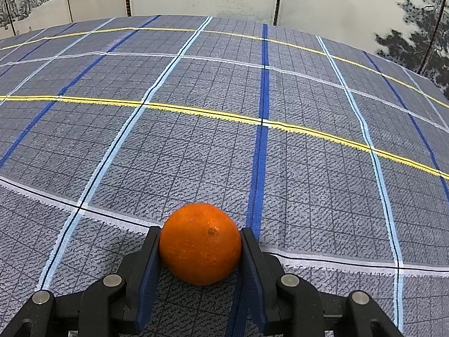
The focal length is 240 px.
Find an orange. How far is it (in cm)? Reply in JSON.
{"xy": [200, 244], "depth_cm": 9.7}
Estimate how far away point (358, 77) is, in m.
0.270
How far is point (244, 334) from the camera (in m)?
0.095
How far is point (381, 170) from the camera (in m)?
0.161
